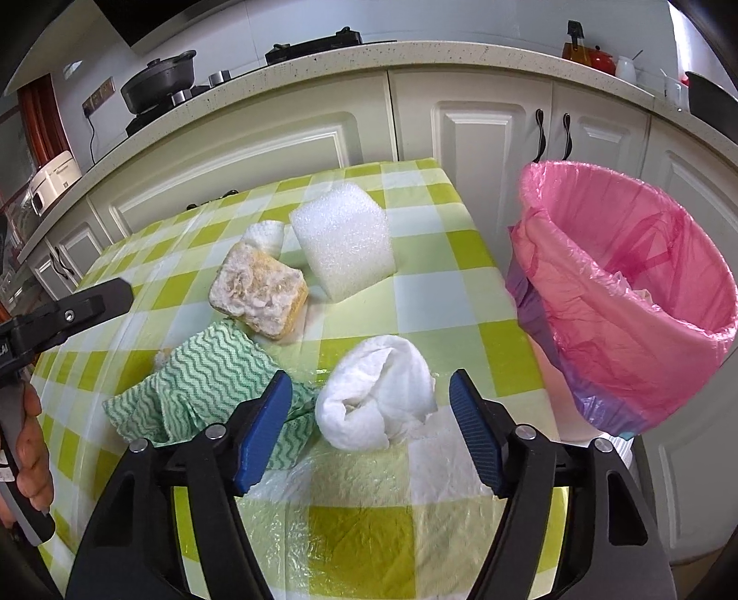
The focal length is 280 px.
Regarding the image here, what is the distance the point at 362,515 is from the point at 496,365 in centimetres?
12.2

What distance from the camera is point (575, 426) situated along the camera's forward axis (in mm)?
146

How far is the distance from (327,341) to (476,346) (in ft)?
0.343

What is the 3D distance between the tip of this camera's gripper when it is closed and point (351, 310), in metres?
0.096

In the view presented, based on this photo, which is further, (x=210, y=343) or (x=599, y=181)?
(x=599, y=181)

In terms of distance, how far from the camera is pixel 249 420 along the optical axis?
0.080 meters

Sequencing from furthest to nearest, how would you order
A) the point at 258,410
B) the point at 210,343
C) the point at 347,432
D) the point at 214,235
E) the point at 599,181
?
the point at 214,235 > the point at 599,181 > the point at 210,343 > the point at 347,432 > the point at 258,410

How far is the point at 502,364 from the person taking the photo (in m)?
0.168

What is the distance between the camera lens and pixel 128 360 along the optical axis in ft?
0.708

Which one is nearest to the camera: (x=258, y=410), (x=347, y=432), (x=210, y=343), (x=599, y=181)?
(x=258, y=410)

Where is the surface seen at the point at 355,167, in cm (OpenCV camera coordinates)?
(-2.5, -22.2, 42.1)

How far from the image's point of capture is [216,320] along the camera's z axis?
233 millimetres

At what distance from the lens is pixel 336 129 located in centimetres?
40.2

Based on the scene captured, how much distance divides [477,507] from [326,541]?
83 millimetres

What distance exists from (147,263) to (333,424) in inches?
16.94

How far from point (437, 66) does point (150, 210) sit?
633mm

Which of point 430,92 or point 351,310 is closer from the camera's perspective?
point 351,310

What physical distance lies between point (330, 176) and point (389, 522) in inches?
17.10

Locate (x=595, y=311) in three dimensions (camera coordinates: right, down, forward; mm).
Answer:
(123, 3, 120)

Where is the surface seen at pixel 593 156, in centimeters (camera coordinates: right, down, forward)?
(46.5, -30.9, 39.3)

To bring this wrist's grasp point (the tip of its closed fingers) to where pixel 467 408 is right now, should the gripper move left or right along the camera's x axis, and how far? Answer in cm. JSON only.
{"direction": "right", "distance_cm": 3.5}

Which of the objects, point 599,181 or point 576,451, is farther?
point 599,181

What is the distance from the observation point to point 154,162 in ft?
1.270

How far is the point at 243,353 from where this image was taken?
17.8 cm

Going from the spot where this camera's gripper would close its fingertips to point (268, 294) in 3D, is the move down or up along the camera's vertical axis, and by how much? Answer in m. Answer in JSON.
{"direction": "up", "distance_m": 0.044}

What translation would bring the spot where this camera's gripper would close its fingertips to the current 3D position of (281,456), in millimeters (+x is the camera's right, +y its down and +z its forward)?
(-51, 49, 9)

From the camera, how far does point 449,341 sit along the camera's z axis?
0.188m
